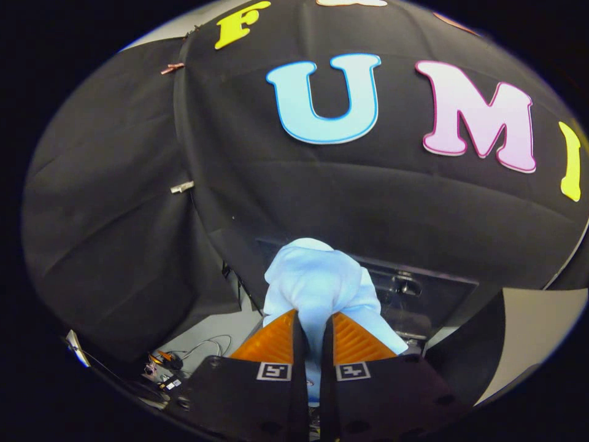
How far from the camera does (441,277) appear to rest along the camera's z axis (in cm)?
21.4

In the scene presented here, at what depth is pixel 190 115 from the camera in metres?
0.671

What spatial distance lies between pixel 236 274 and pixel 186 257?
329 millimetres

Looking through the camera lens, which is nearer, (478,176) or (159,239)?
(478,176)

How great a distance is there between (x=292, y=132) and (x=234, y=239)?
0.639m

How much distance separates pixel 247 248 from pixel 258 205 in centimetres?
30.9

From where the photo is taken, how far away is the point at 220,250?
3.237 ft

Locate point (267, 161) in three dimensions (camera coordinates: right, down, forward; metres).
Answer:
(-0.090, -0.222, 0.631)

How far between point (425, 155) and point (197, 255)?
1.089m

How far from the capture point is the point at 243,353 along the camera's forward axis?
0.261ft

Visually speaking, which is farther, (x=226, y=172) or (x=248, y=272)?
(x=248, y=272)

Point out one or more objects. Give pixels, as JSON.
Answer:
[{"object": "handle-like fitting", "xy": [409, 288]}]

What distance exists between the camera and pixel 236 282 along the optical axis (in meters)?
1.306

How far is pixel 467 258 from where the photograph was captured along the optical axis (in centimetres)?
44.2

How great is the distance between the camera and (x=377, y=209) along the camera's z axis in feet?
1.758

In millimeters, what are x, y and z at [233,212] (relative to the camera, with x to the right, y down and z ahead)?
(-269, -43, 857)

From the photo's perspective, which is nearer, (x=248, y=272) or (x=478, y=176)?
(x=478, y=176)

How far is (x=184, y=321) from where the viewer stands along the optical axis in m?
1.125
